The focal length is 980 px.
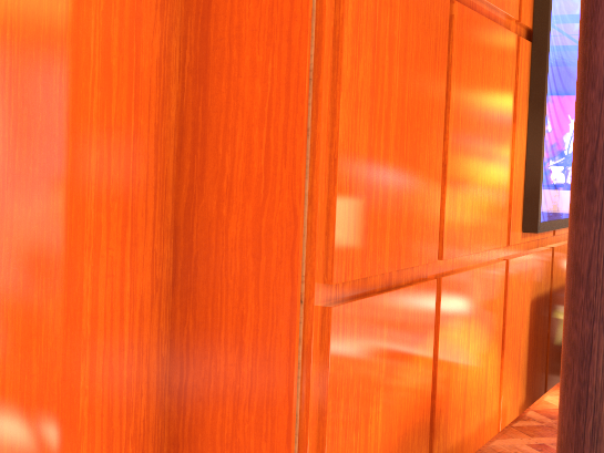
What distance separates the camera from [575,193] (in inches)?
9.2

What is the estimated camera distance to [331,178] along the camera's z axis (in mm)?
2173

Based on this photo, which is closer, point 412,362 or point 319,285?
point 319,285

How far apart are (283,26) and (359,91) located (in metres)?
0.25

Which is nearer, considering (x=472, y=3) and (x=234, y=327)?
(x=234, y=327)

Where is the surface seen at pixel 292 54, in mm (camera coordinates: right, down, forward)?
(-22, -370, 2116)

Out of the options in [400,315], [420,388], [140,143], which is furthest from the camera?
[420,388]

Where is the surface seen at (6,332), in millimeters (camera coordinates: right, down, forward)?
(-543, 196, 1766)

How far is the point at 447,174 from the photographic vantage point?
2.89m

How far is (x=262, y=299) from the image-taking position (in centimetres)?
217

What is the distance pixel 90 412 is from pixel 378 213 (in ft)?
2.78

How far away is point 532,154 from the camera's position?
3751mm

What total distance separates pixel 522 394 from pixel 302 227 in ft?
6.98

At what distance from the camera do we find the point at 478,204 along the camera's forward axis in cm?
321

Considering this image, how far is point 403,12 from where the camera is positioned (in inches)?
97.8

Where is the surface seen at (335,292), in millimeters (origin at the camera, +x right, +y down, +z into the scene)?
(74, 151, 2254)

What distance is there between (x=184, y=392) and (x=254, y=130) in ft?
2.06

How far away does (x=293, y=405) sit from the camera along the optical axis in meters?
2.15

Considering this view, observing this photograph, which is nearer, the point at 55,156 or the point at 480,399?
the point at 55,156

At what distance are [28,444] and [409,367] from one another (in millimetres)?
1172

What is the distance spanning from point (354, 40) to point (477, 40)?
99cm

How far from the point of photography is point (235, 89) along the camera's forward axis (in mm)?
2179

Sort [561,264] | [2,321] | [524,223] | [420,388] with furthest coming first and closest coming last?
[561,264]
[524,223]
[420,388]
[2,321]
